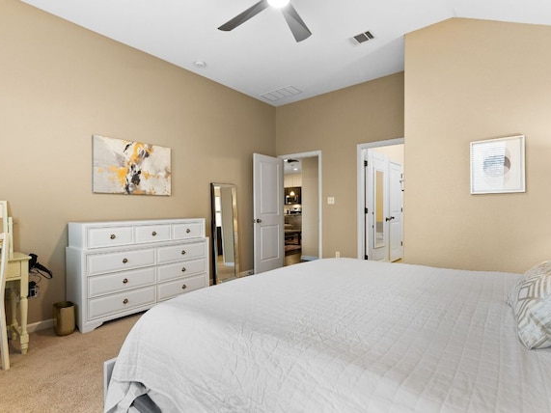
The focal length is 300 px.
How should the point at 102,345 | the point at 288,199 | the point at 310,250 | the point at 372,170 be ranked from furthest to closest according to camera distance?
the point at 288,199
the point at 310,250
the point at 372,170
the point at 102,345

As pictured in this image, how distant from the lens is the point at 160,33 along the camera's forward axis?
323cm

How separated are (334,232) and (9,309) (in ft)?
13.3

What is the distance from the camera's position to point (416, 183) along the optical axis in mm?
3250

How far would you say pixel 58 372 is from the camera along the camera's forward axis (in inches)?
80.9

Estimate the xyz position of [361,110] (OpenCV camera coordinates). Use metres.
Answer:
(1.29, -1.45, 4.61)

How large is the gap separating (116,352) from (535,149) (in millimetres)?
3890

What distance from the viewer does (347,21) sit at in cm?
305

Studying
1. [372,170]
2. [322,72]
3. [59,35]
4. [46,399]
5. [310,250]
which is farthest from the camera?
[310,250]

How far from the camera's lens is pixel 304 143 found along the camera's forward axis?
523 cm

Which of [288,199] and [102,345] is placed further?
[288,199]

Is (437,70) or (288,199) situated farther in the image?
(288,199)

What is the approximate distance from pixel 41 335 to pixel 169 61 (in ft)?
11.0

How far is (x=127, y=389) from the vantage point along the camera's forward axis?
48.9 inches

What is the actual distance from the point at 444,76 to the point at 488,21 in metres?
0.55

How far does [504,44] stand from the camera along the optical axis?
2808 mm

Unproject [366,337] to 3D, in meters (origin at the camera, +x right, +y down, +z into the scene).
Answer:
(0.30, 0.43, 1.01)

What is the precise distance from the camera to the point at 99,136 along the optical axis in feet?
10.6

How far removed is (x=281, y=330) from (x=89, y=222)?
2.68 m

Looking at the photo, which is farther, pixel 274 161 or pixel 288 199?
pixel 288 199

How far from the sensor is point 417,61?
10.6 feet

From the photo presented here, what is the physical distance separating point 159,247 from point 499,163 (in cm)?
344

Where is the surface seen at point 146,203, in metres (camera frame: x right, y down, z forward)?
(-1.58, -0.04, 3.66)
